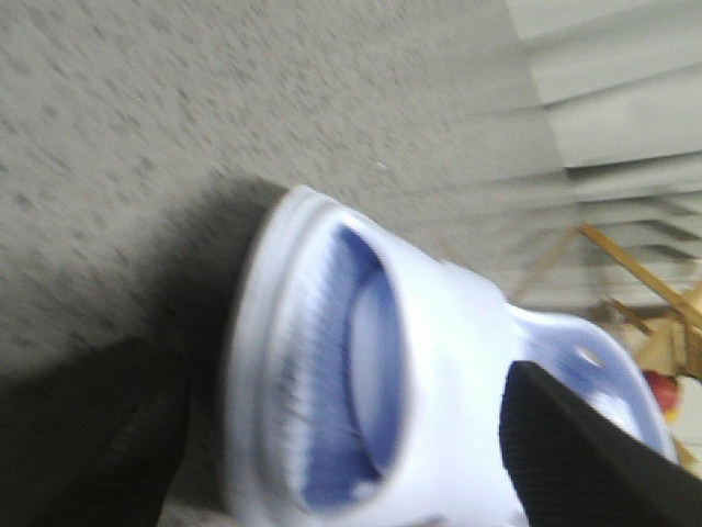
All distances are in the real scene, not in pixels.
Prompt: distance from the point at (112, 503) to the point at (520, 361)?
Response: ~0.079m

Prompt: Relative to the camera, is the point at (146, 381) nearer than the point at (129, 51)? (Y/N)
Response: Y

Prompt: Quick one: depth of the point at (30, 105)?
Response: ~0.110m

